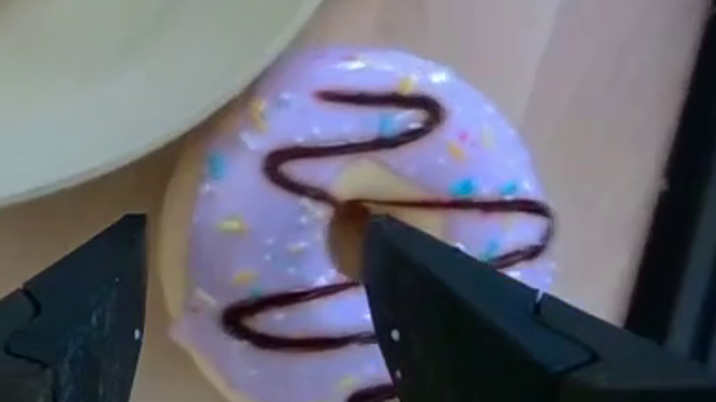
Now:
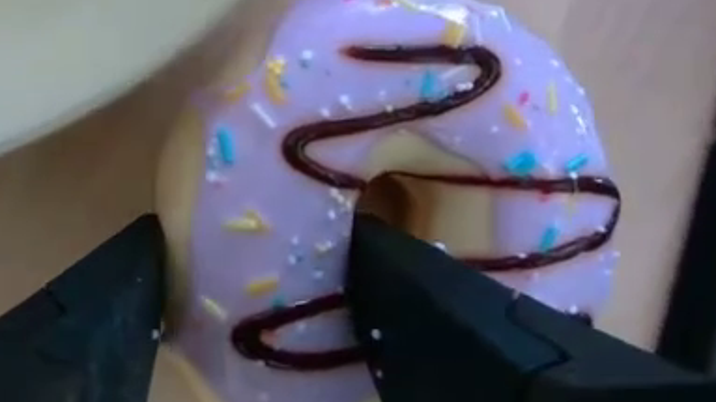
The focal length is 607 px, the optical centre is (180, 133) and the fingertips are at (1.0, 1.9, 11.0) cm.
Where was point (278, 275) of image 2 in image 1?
[256, 269]
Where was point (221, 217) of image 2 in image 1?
[212, 220]
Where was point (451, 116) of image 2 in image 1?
[404, 150]
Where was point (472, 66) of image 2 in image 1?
[421, 110]
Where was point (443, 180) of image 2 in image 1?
[403, 204]
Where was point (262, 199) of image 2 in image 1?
[245, 206]
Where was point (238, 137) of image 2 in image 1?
[227, 158]
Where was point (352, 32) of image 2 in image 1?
[324, 81]
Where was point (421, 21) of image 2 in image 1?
[380, 74]
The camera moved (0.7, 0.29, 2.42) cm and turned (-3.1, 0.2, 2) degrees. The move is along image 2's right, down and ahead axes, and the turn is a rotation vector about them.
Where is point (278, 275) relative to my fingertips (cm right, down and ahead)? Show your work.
Match in image 1: (256, 269)
Lens distortion: too large to triangulate
Depth ~ 9.2 cm
Right of the camera = (x - centre x) * depth / focal length = (278 - 180) * 9.2 / 607 = 1.5 cm
Down from the camera = (y - centre y) * depth / focal length = (275 - 133) * 9.2 / 607 = 2.2 cm
Offset = (right, down, depth) - fingertips = (1.5, 2.2, 9.2) - (1.0, 1.9, 11.0) = (0.5, 0.3, -1.8) cm
If I closed now, would that point be between the fingertips? yes
